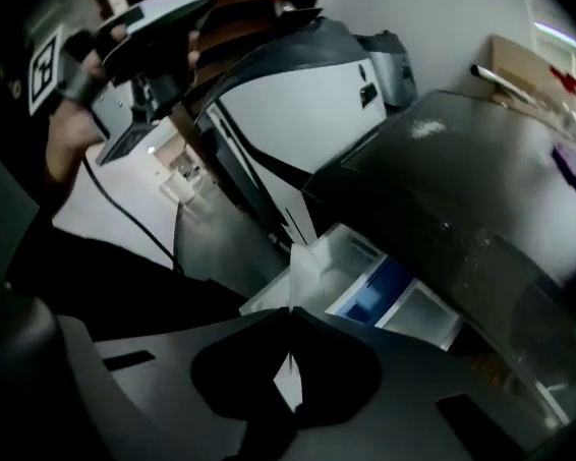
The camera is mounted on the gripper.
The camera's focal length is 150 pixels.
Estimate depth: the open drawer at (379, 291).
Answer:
approx. 126 millimeters
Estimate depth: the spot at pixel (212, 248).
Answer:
approx. 1699 millimeters
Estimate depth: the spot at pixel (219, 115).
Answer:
approx. 382 millimeters
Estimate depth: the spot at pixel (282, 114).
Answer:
approx. 304 millimeters
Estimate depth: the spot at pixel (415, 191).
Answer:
approx. 110 millimeters
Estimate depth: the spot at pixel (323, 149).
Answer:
approx. 352 millimeters
